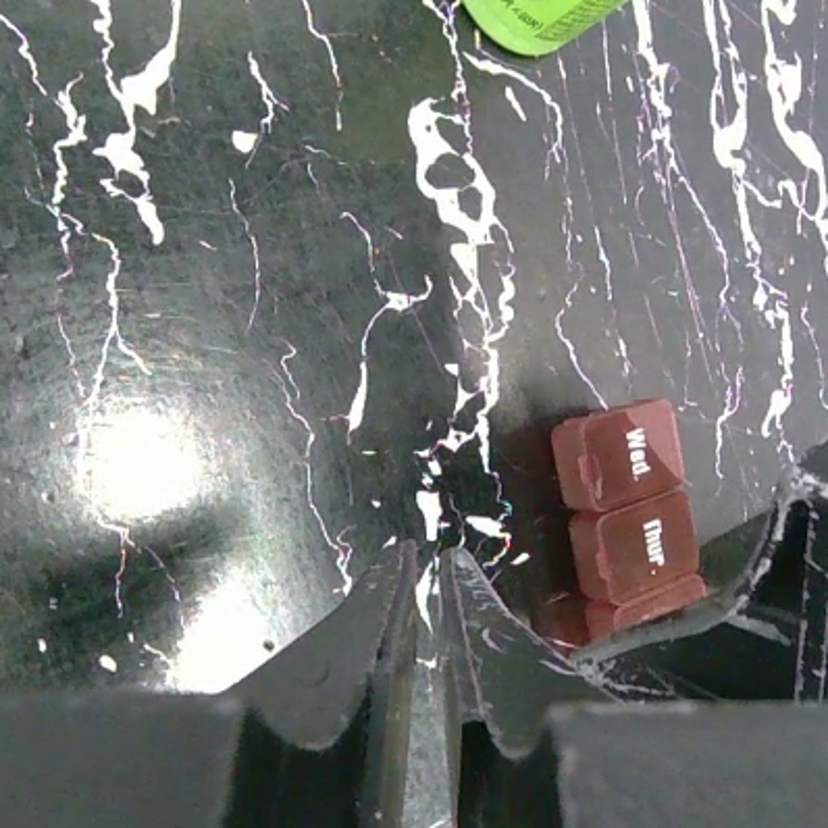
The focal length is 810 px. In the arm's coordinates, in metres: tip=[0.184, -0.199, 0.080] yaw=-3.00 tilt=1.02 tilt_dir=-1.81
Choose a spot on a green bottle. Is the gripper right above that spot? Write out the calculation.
Green bottle: pixel (531, 1)
Spot straight below the gripper: (284, 540)
Offset right in the picture ≈ 0.060 m
Offset up in the picture ≈ 0.150 m
Picture right, in the arm's axes = (cos(yaw), sin(yaw)) = (cos(-3.00), sin(-3.00)) = (-0.990, -0.141)
Picture up, in the arm's axes = (-sin(yaw), cos(yaw)) = (0.141, -0.990)
Move = offset right × picture right + offset up × picture up = 0.060 × (-0.990, -0.141) + 0.150 × (0.141, -0.990) = (-0.038, -0.157) m
Target = tip + move = (0.184, -0.199) + (-0.038, -0.157) = (0.146, -0.356) m
Length of the move = √((-0.038)² + (-0.157)²) = 0.162 m
Lined up (within 0.02 m)? 0.162 ≥ 0.02, so no
